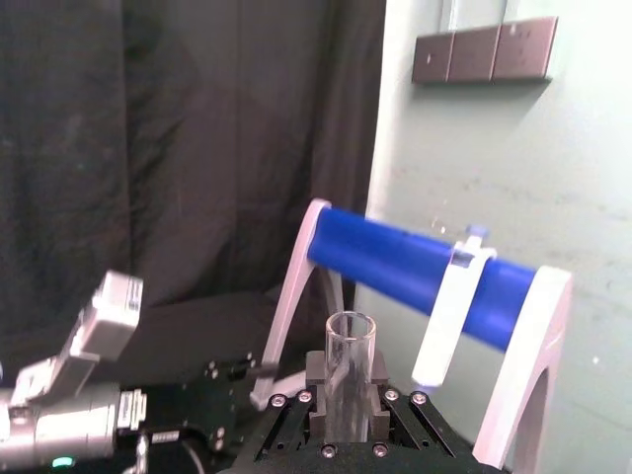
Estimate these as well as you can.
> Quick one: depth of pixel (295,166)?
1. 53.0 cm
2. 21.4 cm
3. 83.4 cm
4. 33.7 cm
3. 83.4 cm
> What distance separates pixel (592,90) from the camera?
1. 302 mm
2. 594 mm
2. 594 mm
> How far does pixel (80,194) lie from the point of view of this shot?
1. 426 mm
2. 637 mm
2. 637 mm
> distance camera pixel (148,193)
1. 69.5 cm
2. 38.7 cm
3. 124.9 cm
1. 69.5 cm
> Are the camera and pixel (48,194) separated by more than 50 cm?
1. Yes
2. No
1. Yes
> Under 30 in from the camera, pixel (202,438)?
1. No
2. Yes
2. Yes
